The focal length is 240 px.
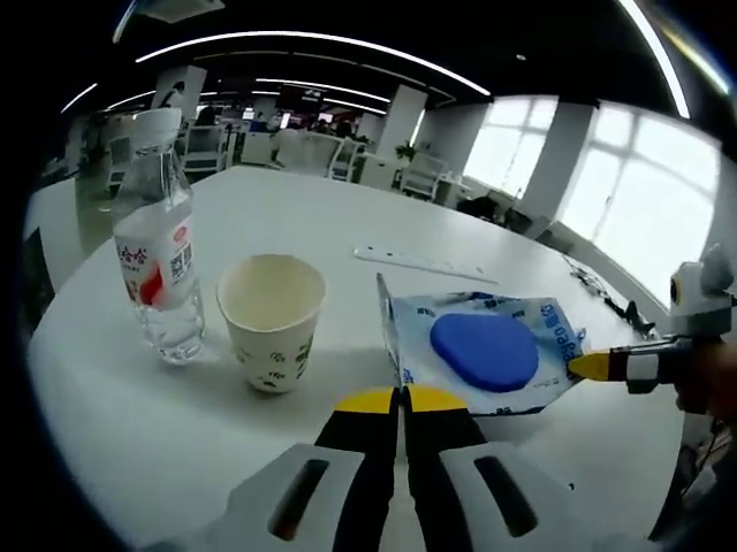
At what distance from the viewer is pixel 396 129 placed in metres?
4.704

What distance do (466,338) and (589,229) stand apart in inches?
105.64

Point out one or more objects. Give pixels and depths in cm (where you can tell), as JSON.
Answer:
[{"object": "clear pouch", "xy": [484, 358]}, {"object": "white bench", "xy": [288, 220], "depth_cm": 40.9}, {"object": "white strip", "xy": [426, 261], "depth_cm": 43.0}, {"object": "water bottle", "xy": [157, 259]}, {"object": "paper cup", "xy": [271, 322], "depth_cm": 16.7}]

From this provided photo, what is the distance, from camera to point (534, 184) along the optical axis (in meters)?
2.557

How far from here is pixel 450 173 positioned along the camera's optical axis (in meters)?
3.536

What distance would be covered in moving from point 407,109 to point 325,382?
19.402ft

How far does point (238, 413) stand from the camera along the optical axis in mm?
125

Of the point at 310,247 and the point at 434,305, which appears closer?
the point at 434,305

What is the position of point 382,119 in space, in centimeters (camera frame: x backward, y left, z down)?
(-479.2, 22.3, -387.7)

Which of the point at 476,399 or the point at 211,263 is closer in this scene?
the point at 476,399

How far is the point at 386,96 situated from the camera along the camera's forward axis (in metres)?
4.668

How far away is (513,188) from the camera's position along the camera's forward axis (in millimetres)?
2996

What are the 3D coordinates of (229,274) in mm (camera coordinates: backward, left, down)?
(-125, 99, -6)

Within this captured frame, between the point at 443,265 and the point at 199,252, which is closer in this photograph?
the point at 199,252

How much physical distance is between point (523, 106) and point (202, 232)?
431.1 cm

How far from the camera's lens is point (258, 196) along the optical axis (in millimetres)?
476

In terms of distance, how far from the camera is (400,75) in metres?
3.687

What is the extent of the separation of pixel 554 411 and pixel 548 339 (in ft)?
0.312
